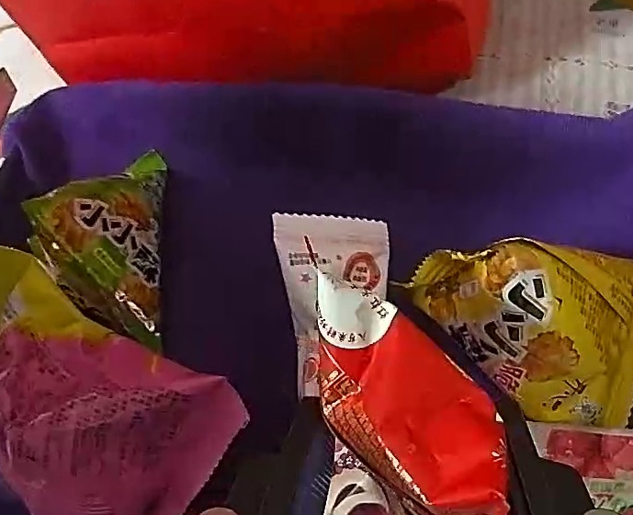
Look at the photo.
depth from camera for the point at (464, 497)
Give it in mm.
81mm
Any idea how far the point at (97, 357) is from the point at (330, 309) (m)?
0.089m
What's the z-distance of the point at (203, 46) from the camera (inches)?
9.0in
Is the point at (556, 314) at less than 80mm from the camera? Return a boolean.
false
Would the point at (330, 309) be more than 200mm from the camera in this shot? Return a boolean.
false
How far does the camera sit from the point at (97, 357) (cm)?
16.0cm
